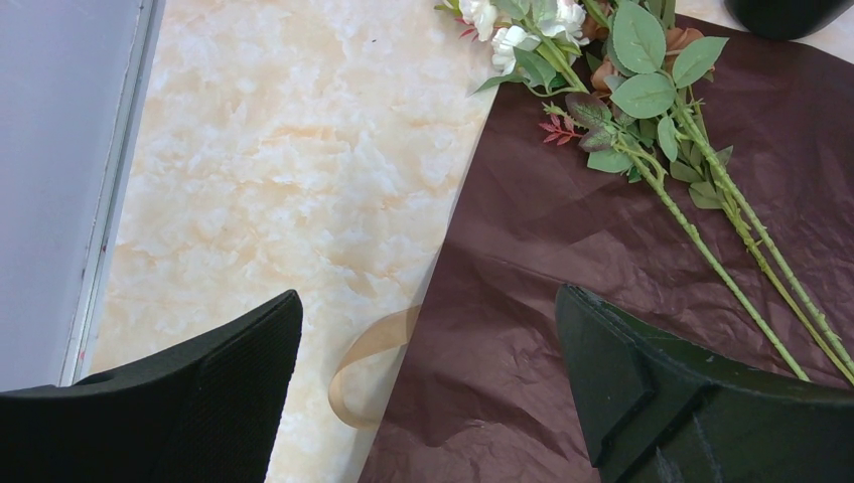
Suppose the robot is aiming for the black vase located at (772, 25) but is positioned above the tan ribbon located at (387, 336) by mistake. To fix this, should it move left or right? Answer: Right
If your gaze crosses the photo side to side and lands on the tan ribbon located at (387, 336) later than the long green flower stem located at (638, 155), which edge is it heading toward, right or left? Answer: Left
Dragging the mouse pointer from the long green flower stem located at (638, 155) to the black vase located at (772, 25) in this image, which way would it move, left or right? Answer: Right
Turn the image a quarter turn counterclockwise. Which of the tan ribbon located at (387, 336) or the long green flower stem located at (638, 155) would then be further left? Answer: The long green flower stem
